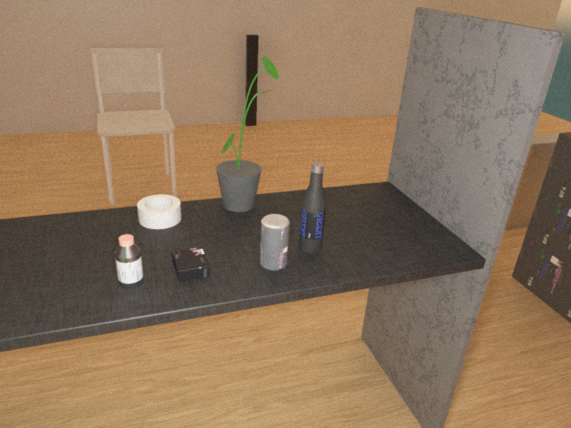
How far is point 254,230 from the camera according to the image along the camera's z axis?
129.8cm

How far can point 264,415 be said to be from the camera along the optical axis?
1.624 meters

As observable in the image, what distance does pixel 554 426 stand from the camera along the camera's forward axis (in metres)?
1.648

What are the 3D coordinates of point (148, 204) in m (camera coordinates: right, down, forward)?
(-0.382, -0.027, 1.324)

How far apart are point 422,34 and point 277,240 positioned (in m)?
0.773

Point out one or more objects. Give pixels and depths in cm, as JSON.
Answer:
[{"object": "bottle", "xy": [128, 263], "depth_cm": 101.5}, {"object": "can", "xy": [274, 242], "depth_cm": 109.4}, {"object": "box", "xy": [190, 264], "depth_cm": 109.0}]

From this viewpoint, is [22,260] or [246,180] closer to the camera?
[22,260]

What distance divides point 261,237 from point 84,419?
98.6 cm

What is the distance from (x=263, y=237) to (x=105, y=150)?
1977 millimetres

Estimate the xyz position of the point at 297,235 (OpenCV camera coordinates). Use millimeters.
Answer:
(32, 57, 1290)

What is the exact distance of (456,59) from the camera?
49.47 inches

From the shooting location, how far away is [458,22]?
1234 mm

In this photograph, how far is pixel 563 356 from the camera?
76.97 inches

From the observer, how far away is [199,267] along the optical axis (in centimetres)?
108.2

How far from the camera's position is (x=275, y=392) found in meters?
1.713

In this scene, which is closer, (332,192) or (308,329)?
(332,192)

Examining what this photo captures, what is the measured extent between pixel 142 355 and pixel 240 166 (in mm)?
920

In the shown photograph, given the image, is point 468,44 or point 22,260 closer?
point 22,260
